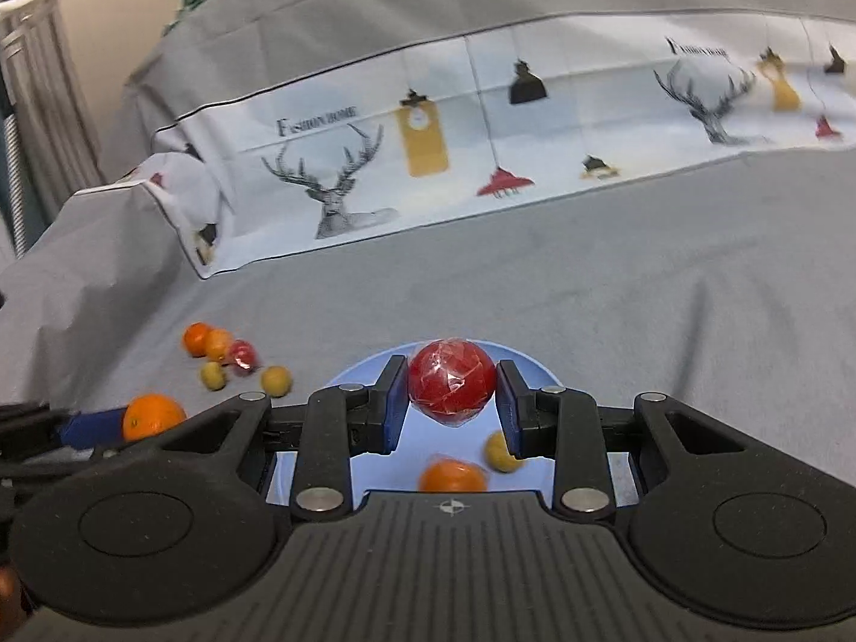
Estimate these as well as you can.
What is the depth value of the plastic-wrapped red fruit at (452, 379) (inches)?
5.3
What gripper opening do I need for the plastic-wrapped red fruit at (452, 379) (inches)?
1.1
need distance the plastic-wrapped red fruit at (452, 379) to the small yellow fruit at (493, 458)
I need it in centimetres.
16.3
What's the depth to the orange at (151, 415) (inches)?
7.0
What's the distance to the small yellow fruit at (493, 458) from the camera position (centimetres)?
26.8
